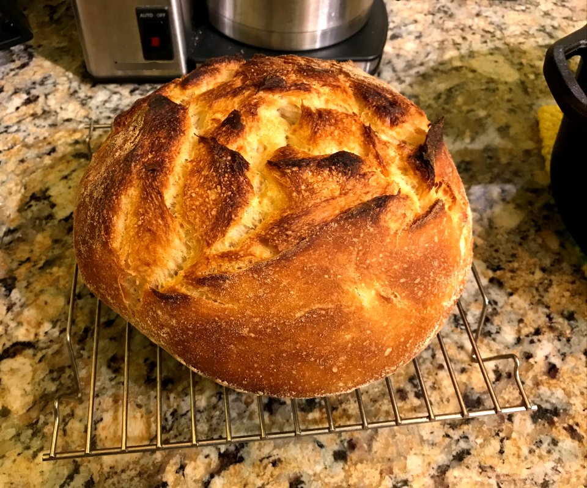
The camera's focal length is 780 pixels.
Operator: Tell me the width of the wire cooling rack in the real world. (Unit: meters)
Robot: around 0.269m
Operator: Verify: width of the loaf of sourdough bread > 0.1m?
Robot: yes
Operator: Checking: how far is the wire cooling rack from my camera right now? (Unit: meters)
Robot: around 0.453m
